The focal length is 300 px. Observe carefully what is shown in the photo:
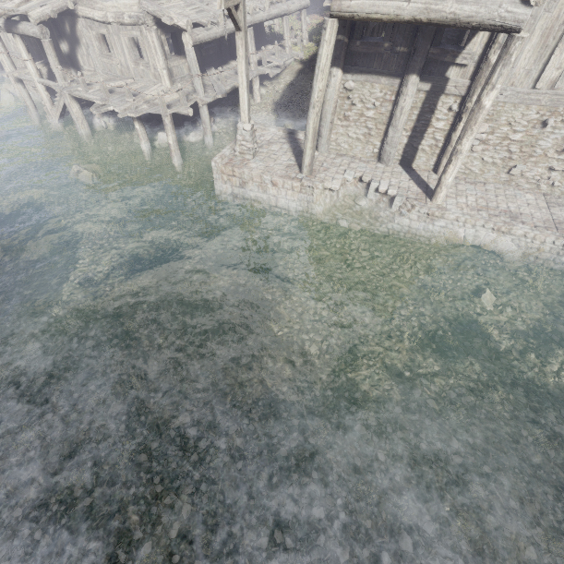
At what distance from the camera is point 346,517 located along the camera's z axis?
217 inches

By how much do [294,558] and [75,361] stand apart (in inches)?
262

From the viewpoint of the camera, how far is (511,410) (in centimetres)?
687

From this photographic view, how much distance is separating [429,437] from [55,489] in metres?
7.63

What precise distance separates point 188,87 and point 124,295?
11.4 metres

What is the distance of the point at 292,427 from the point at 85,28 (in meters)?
20.4

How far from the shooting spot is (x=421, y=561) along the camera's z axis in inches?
201

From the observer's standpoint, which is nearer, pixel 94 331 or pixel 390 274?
pixel 94 331

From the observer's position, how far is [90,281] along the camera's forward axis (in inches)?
374

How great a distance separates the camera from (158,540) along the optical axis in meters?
5.21

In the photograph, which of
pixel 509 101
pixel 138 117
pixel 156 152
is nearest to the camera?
pixel 509 101

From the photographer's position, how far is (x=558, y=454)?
6.27 m

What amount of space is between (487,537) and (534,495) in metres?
1.35

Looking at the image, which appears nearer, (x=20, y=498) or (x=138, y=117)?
(x=20, y=498)

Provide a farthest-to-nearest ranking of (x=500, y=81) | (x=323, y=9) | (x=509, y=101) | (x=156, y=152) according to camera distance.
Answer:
(x=323, y=9), (x=156, y=152), (x=509, y=101), (x=500, y=81)

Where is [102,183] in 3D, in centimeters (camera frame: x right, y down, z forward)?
(-829, -456, 1353)

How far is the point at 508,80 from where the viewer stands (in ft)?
29.8

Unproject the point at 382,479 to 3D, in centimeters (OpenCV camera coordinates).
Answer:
(200, 393, 593)

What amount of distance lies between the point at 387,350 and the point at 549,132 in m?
9.07

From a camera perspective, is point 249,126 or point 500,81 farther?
point 249,126

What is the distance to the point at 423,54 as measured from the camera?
9.04 meters

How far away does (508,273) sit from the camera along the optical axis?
9.57m

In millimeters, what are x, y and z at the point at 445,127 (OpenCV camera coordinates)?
(5763, -5441, 10455)
